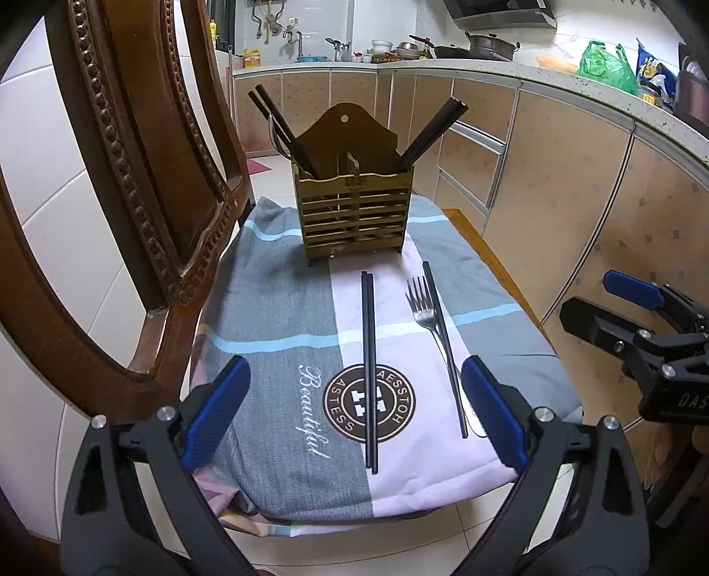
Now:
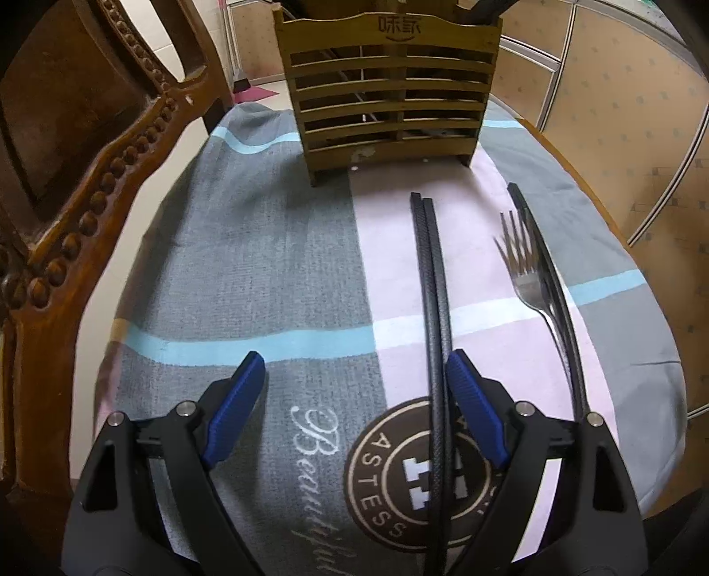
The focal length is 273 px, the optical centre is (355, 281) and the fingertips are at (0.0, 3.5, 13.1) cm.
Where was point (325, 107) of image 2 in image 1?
[317, 224]
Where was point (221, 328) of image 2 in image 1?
[262, 335]
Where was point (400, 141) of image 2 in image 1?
[356, 242]
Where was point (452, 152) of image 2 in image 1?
[388, 245]
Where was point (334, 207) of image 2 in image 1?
[321, 278]
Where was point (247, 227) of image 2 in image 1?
[272, 287]
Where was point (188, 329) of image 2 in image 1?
[242, 336]
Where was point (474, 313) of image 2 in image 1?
[390, 328]
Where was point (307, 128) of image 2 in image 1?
[307, 234]
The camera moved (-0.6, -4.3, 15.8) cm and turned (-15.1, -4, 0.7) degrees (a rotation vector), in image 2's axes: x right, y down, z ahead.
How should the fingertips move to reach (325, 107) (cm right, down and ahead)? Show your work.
In image 1: (317, 224)
Lens distortion: too large to triangulate
Depth by eye: about 14.7 cm
Right of the camera: about -1.9 cm
Down from the camera: about -11.1 cm
From the fingertips = (right, down, depth) - fingertips = (-1.9, -11.1, 14.7) - (0.0, 3.5, 13.1) = (-1.9, -14.6, 1.6) cm
Between the fingers? no
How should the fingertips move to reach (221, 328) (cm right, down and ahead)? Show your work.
In image 1: (262, 335)
Lens distortion: large, but it mostly cancels out here
With the camera's turn undone = (262, 335) rotated by (15.1, 4, -0.7) degrees = (284, 263)
Shift in y = 263 - 328 = -65 px
Pixels from centre = 263 - 281 = -18 px
Depth = (focal length * move down - pixels from centre * move ahead) / shift = (273 * (-4.3) - (-18) * 15.8) / (-65) = (-1173.9 - (-284.4)) / (-65) = -889.5 / (-65) = 13.7 cm
Right of the camera: about -7.4 cm
Down from the camera: about 2.6 cm
From the fingertips = (right, down, depth) - fingertips = (-7.4, 2.6, 13.7) - (0.0, 3.5, 13.1) = (-7.4, -0.9, 0.6) cm
Between the fingers? no
